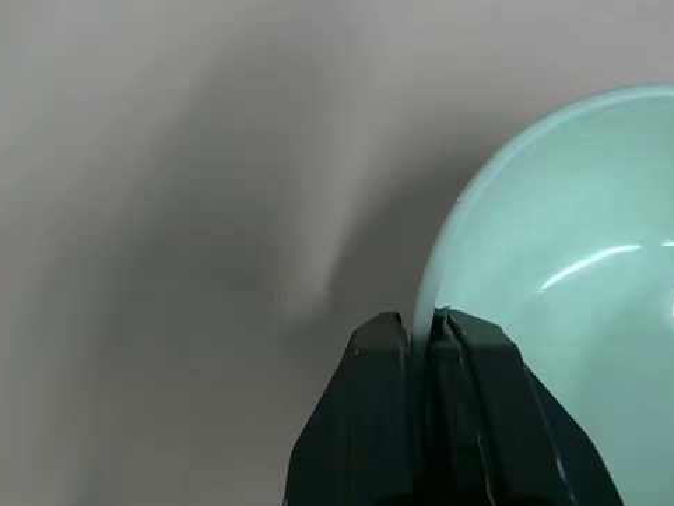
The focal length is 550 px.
Question: the depth at the green bowl located at column 634, row 297 (inches)? Just the number.
Answer: 5.2

Question: Work out how far pixel column 24, row 352 is from the camera's viewpoint. (Unit: inches) Just the number.
Answer: 5.3

Question: checking depth order, pixel column 46, row 242 or pixel column 457, row 420 nearer the camera?
Answer: pixel column 457, row 420

Question: What's the range from the camera to pixel column 417, row 386 (inches)? Just the number.
Answer: 3.2

Question: So which is further, pixel column 304, row 227 or pixel column 513, row 404?
Answer: pixel column 304, row 227

Question: What's the distance to pixel column 316, row 172 from the camera position (inches)? Just the number.
Answer: 6.5

